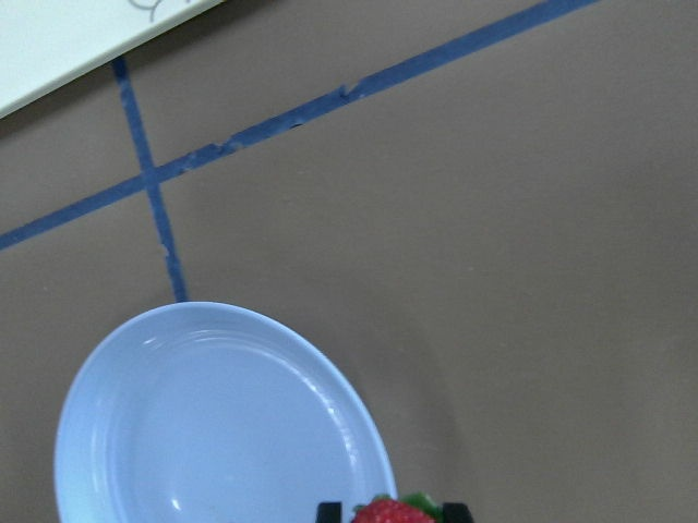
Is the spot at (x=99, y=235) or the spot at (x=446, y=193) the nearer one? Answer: The spot at (x=446, y=193).
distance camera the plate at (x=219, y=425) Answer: 28.4 centimetres.
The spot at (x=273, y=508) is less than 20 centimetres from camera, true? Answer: Nope.
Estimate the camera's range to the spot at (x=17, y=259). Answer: 33.5 centimetres.
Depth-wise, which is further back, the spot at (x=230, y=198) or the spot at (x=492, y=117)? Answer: The spot at (x=230, y=198).
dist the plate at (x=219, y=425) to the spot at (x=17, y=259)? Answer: 18.2 centimetres.
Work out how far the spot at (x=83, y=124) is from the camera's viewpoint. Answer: 31.8 centimetres.
